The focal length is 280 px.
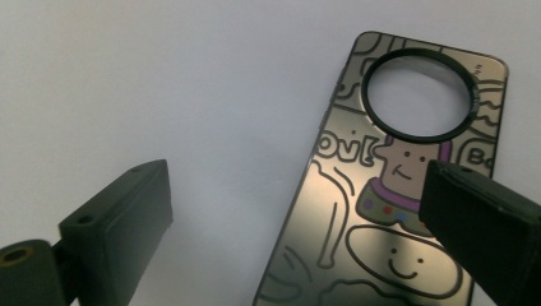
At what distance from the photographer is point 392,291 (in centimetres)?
11.5

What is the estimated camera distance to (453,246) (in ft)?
0.256

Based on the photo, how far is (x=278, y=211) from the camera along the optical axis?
0.470 feet

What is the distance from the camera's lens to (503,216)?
6.2cm

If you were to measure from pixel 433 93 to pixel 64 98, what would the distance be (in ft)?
0.765

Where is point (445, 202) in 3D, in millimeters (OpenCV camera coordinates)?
(50, 14, 79)

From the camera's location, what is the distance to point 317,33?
179mm

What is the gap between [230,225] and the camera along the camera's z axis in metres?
0.144

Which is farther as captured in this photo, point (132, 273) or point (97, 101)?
point (97, 101)

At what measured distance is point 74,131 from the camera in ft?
0.575

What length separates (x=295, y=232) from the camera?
12.9cm

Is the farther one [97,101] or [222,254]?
[97,101]

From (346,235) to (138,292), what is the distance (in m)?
0.106

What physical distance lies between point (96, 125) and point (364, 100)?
164mm

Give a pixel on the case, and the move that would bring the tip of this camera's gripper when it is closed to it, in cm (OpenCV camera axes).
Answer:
(357, 216), offset (3.2, 2.1, 1.5)

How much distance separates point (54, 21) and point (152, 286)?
216mm

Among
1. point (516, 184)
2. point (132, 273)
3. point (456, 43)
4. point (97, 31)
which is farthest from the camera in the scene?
point (97, 31)

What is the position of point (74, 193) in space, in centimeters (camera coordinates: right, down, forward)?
(-11.4, 2.3, 16.1)
